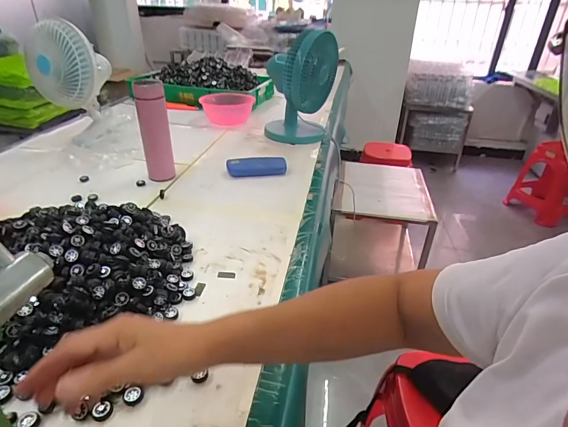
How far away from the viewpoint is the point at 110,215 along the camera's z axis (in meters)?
0.591

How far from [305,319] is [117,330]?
0.173 m

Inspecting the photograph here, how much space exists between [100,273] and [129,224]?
114mm

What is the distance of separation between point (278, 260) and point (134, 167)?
0.536 m

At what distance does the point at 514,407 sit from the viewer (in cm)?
21.7

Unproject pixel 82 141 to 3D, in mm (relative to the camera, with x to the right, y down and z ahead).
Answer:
(-557, -198, 1005)

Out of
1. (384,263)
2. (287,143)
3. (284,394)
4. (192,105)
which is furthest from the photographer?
(384,263)

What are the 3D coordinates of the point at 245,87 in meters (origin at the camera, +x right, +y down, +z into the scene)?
(-0.153, -0.502, 1.446)

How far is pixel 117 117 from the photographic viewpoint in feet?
3.452

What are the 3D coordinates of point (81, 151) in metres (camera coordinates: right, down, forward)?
(-0.522, -0.160, 0.937)

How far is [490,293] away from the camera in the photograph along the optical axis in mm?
278

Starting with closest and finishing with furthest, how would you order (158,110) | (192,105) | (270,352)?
(270,352), (158,110), (192,105)

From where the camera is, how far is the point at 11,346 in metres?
0.429

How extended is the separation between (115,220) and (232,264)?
19.6cm

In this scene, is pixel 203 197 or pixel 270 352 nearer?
pixel 270 352

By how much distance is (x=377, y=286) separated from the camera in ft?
1.267

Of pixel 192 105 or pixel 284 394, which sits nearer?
pixel 284 394

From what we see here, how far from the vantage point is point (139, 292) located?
0.487m

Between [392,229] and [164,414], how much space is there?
5.404 ft

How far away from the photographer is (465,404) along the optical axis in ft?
0.817

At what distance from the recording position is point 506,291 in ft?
0.875

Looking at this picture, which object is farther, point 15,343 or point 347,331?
point 15,343

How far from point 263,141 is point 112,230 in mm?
677
